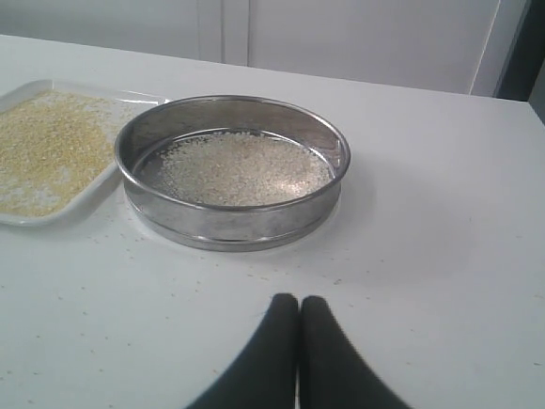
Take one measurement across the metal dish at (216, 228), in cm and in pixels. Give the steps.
Physical size ~ 17.9 cm
Edge pixels: (123, 173), (344, 173)
Size in pixels = 344 - 123 = 221 px
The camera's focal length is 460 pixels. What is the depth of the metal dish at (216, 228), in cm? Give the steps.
Distance from the camera = focal length * physical size / size in pixels = 460 * 17.9 / 221 = 37.3 cm
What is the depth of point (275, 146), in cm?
49.6
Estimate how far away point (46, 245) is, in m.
0.358
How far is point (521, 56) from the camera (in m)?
1.000
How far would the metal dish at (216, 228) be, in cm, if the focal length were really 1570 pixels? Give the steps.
Distance from the camera = focal length * physical size / size in pixels = 1570 * 17.9 / 221 = 127.2 cm
